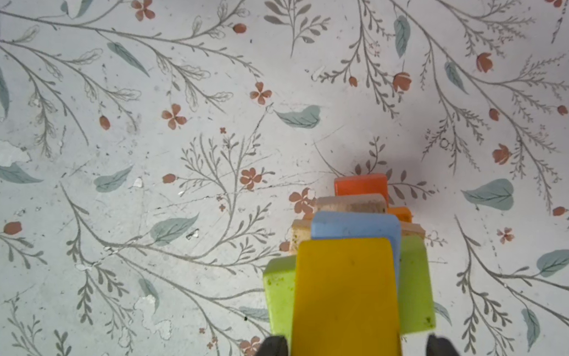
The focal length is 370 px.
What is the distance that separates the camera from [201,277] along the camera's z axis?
25.6 centimetres

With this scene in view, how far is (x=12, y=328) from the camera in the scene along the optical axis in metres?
0.280

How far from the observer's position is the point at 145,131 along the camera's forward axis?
248 mm

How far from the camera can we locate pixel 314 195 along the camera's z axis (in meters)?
0.237

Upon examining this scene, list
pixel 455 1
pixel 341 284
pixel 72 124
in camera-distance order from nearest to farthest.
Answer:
pixel 341 284 → pixel 455 1 → pixel 72 124

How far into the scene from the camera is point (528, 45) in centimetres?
20.1

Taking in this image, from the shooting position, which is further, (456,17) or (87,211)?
(87,211)

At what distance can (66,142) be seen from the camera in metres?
0.257

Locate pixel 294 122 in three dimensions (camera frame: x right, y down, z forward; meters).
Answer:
(0.008, -0.033, 0.232)

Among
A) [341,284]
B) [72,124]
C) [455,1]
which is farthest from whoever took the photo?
[72,124]

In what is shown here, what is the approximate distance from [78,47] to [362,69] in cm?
17.3

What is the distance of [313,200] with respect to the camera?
237mm

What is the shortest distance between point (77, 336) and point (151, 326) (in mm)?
47

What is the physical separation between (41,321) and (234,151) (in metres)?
0.160

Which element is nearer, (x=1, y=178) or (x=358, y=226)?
(x=358, y=226)

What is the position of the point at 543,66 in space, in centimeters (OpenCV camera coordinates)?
(16.3, -6.6, 20.1)

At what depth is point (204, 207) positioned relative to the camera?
0.817 feet

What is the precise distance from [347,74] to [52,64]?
0.586 ft

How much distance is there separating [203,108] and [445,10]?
160 millimetres

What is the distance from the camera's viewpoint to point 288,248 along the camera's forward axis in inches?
9.60

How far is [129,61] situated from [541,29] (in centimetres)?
25.6

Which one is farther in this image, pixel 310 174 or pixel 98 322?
pixel 98 322

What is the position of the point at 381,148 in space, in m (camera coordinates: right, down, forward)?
(0.063, -0.018, 0.225)
